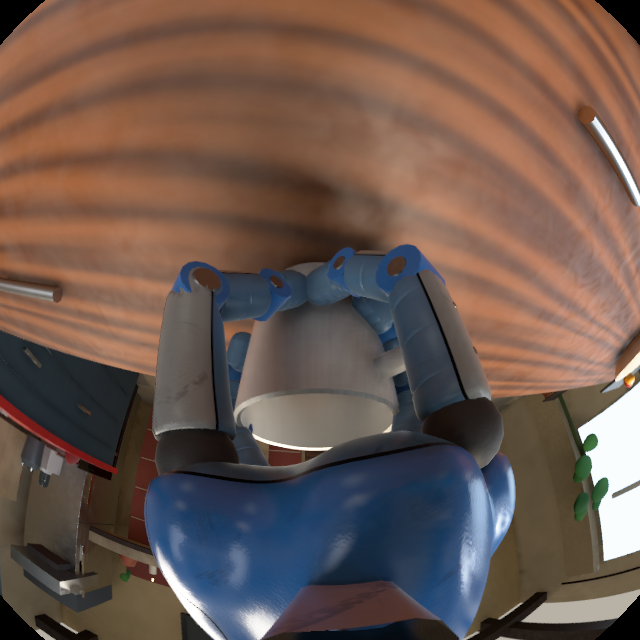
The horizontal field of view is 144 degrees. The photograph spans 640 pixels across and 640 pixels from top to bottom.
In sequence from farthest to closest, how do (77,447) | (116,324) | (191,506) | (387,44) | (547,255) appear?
1. (77,447)
2. (116,324)
3. (547,255)
4. (387,44)
5. (191,506)

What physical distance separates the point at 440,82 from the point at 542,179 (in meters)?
0.095

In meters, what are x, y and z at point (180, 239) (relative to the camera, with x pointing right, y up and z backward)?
(-0.088, 0.051, -0.138)

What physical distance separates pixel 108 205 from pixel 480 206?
0.772ft

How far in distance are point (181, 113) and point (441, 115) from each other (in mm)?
130

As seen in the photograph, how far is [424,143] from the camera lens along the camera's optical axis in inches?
3.97

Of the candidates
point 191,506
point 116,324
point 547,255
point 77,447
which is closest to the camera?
point 191,506

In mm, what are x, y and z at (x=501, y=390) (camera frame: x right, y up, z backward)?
(296, -115, -330)

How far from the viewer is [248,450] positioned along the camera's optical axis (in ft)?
0.338

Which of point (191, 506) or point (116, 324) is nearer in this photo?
point (191, 506)

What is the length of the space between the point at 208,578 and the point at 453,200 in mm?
178

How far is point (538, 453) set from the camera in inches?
80.49

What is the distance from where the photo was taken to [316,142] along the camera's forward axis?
0.338 feet

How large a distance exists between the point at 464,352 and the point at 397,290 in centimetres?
2.7

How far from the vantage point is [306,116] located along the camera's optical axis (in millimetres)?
93

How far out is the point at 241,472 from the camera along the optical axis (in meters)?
0.039

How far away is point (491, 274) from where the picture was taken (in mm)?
163

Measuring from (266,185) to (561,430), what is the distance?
3.326 m

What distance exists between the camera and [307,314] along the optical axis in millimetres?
119

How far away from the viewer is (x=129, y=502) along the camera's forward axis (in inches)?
59.49

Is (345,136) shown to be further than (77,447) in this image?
No

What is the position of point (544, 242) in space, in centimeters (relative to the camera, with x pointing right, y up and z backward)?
(17.6, 6.1, -13.7)
